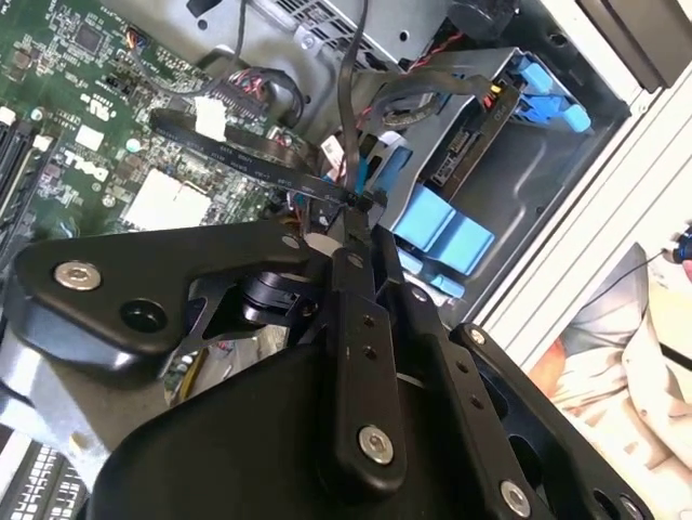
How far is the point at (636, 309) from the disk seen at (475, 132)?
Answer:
They're about 72.8 centimeters apart.
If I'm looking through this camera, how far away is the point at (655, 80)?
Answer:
The depth is 19.8 centimeters.
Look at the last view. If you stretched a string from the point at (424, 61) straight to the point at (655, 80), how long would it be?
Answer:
Approximately 11.4 centimeters.
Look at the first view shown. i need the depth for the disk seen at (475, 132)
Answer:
Depth: 19.9 centimeters.
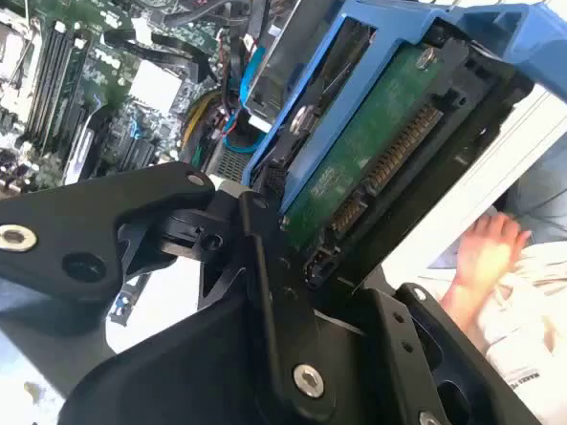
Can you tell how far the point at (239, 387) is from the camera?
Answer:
The camera is 6.5 centimeters from the point at (239, 387).
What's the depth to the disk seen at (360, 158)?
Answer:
That's 10.1 centimeters.
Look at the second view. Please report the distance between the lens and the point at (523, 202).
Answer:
73.4 centimeters.
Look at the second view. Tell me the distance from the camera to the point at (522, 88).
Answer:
Its depth is about 7.8 centimeters.
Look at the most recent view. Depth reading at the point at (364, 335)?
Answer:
It's about 9.3 centimeters away.
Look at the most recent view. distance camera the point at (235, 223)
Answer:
10.6 centimeters.
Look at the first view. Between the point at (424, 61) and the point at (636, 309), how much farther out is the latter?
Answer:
That's about 50.4 centimeters.
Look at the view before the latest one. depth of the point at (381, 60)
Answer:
I'd say 24.5 centimeters.
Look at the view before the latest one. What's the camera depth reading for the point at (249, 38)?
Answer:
Maybe 28.5 centimeters.
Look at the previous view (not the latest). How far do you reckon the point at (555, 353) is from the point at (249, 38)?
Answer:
Approximately 62.6 centimeters.
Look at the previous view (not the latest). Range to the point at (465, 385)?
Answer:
Somewhere near 8.6 centimeters.
